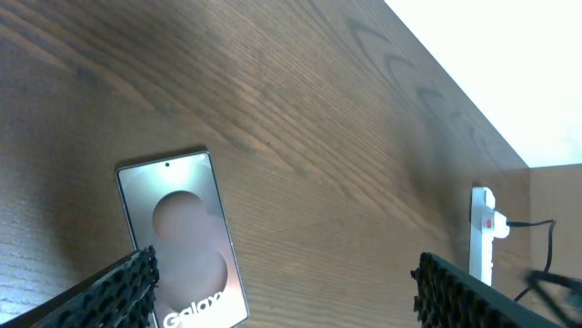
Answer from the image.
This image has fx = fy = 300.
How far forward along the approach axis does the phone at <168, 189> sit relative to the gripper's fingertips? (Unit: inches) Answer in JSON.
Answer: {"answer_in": 5.5}
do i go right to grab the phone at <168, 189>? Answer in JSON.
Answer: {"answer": false}
